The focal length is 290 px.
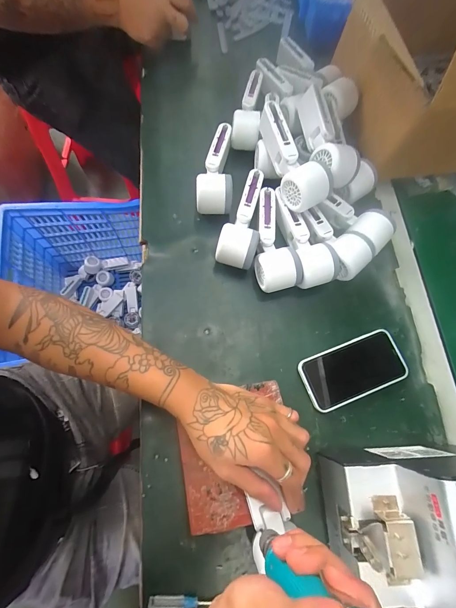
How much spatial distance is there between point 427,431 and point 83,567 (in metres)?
0.538

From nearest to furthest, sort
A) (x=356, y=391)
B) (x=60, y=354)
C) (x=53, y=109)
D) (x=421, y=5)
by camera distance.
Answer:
(x=60, y=354)
(x=356, y=391)
(x=421, y=5)
(x=53, y=109)

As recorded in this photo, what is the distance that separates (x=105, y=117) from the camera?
66.0 centimetres

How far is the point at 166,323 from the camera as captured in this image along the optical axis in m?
0.417

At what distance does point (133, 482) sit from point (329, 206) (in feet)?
1.916

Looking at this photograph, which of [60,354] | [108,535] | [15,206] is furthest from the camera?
[15,206]

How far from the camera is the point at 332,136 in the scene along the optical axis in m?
0.443

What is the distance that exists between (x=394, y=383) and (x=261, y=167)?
0.388 metres

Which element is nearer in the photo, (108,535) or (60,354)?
(60,354)

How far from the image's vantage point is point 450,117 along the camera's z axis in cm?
41.1

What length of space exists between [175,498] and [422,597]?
0.861 feet

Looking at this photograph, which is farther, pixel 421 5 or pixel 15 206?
pixel 15 206

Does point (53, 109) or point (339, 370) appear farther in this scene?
point (53, 109)

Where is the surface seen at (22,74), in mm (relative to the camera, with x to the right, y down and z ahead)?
(-452, -503, 626)

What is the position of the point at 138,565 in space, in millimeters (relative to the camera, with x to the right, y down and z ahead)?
(-145, 425, 454)

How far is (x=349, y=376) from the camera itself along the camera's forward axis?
0.403 m

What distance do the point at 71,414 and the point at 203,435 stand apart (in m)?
0.321

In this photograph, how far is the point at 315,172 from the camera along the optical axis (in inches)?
15.86

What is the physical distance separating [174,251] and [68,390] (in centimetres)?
31.1

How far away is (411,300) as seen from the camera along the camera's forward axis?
44.6 cm

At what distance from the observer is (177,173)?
48.7 centimetres

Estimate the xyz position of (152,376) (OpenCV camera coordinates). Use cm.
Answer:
(-8.1, 7.7, 30.3)

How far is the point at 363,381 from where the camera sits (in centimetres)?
40.2
